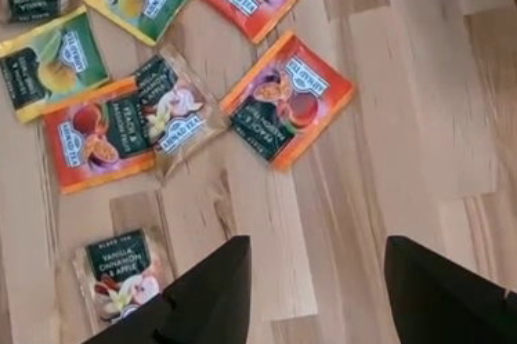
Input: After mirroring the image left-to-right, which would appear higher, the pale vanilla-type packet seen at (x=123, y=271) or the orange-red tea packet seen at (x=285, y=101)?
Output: the orange-red tea packet
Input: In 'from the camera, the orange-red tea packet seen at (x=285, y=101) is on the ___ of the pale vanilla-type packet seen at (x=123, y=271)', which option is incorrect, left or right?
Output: left
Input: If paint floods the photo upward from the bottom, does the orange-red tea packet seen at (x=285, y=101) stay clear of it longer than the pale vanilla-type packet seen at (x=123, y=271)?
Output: yes
